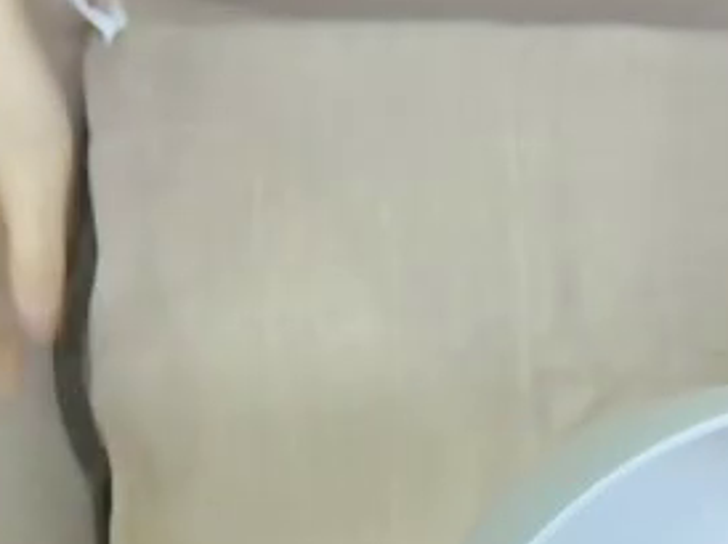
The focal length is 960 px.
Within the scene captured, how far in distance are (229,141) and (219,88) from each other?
1.02 inches

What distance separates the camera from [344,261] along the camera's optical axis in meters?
0.45

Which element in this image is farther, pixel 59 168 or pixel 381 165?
pixel 381 165

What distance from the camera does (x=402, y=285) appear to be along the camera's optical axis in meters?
0.45

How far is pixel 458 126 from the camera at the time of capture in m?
0.47

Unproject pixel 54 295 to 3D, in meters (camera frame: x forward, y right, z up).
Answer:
(0.372, -0.123, -0.008)

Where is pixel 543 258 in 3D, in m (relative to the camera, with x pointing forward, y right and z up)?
(0.462, 0.087, 0.007)

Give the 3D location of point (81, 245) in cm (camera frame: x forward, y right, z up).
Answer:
(43.3, -13.0, 1.4)

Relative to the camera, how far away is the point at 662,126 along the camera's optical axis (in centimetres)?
48.6

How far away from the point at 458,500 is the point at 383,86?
0.20m

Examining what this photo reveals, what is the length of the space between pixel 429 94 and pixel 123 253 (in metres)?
0.16

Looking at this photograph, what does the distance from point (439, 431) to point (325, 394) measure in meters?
0.06

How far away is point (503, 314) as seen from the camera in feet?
1.49

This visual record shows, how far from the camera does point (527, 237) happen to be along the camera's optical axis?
0.46 metres

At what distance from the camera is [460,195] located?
46.1 centimetres

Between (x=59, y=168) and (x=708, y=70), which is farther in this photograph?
(x=708, y=70)

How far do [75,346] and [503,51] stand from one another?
0.828 ft

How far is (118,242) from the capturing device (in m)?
0.43

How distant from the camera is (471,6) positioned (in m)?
0.49

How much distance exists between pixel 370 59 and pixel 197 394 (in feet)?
0.59
